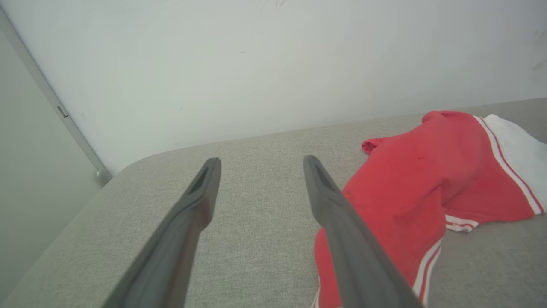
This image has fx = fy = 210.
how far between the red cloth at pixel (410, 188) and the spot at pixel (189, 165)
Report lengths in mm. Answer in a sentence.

The red cloth at pixel (410, 188) and the spot at pixel (189, 165) are 352 mm apart.

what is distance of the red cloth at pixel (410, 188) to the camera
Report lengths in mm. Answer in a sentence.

The range from the camera to the red cloth at pixel (410, 188) is 191 mm.

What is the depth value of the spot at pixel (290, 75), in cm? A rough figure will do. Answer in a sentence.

Along the camera's viewing axis, the spot at pixel (290, 75) is 56 cm out.

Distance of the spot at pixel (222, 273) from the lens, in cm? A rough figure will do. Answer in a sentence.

Relative to the camera, the spot at pixel (222, 273) sits at a depth of 21 cm.

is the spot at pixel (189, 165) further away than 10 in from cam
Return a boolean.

True

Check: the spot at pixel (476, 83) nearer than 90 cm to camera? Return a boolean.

True

